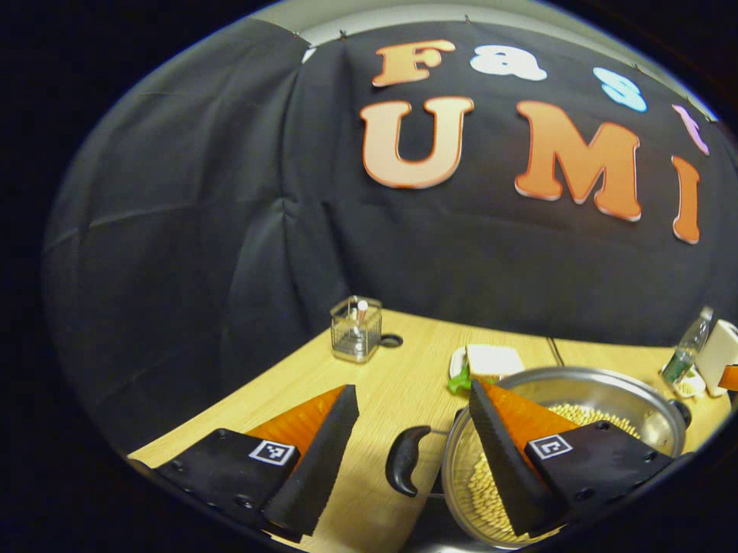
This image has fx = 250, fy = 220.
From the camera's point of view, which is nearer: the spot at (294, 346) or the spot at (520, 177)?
spot at (520, 177)
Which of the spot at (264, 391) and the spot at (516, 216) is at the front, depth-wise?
spot at (264, 391)
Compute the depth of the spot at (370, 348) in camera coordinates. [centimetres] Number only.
44.7
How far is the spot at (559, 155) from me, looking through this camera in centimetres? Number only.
37.0
